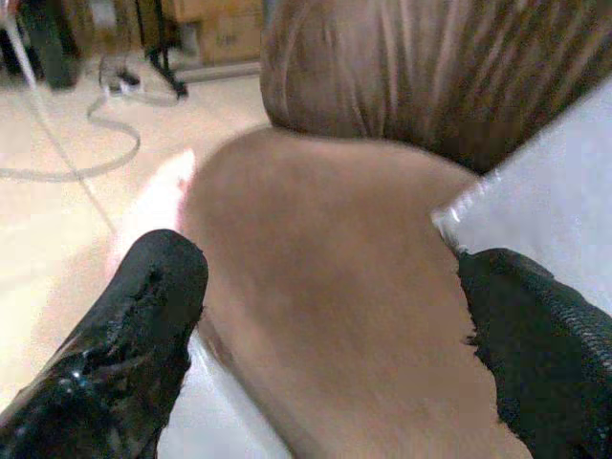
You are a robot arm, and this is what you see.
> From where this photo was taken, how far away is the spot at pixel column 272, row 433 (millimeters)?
It's roughly 349mm from the lens.
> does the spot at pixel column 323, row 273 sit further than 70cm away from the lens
nope
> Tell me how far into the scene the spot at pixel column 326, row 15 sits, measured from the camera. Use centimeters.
It's about 59.9cm away.
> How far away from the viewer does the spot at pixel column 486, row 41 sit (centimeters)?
Its depth is about 60.0cm.
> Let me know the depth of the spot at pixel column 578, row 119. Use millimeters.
The depth is 399mm.
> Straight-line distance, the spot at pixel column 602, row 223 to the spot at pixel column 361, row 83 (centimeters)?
Best guess: 42.7cm.
